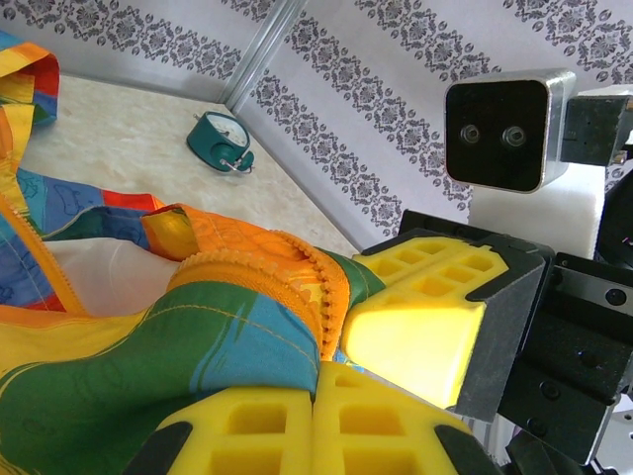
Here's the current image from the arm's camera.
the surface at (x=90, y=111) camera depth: 0.508 metres
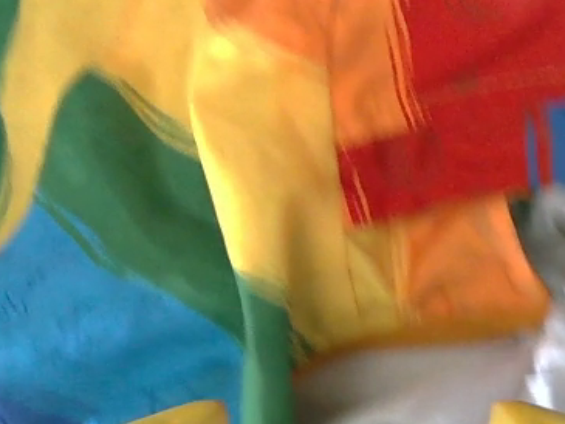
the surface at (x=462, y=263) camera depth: 0.162 metres
